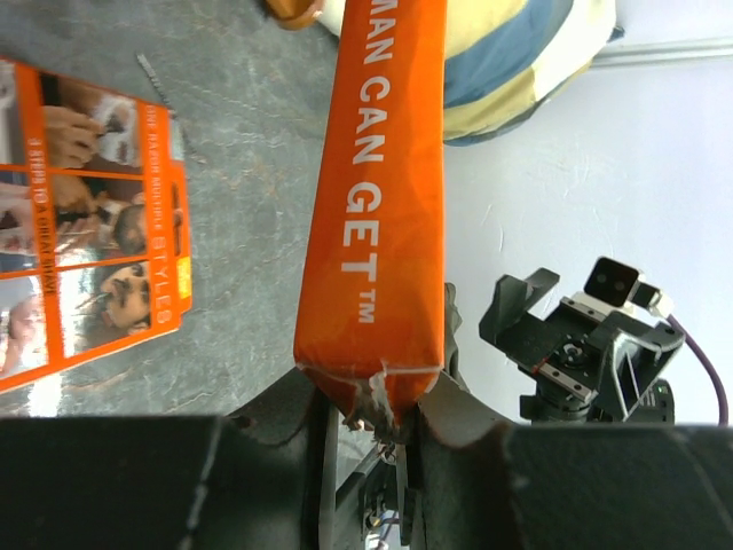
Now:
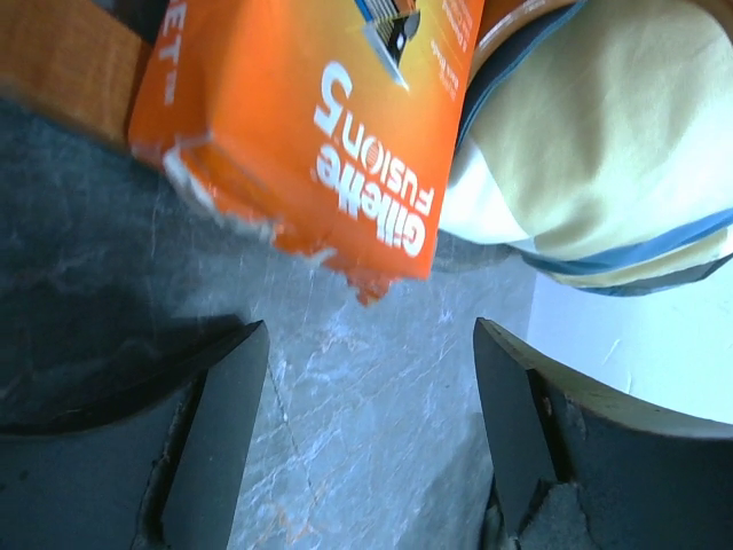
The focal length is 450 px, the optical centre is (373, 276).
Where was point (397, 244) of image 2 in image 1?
out of view
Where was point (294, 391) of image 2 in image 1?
[258, 92]
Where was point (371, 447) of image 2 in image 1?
[306, 177]
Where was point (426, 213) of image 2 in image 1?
out of view
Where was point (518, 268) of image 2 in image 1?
hidden
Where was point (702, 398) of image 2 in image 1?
[552, 236]
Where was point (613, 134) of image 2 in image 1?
out of view
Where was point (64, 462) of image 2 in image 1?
on the gripper
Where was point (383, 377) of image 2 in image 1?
[308, 132]
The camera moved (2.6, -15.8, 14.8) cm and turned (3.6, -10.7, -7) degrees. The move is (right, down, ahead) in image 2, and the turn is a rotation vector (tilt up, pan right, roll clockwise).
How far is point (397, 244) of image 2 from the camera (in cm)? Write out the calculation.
In image 1: out of view, so can't triangulate
Depth by eye ≈ 13.5 cm
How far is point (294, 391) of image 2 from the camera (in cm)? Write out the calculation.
In image 1: (258, 92)
Lens distortion: small
Corrected for the turn = (258, 92) rotated by (-3.6, 10.7, 7) degrees = (366, 121)
Parallax in y = 121 - 391 = -270 px
Pixels from centre = 121 - 276 = -155 px
Depth = (focal length × move down - pixels from centre × move ahead) / parallax = (450 × (-15.8) - (-155) × 14.8) / (-270) = (-7110 - (-2294)) / (-270) = -4816 / (-270) = 17.8 cm
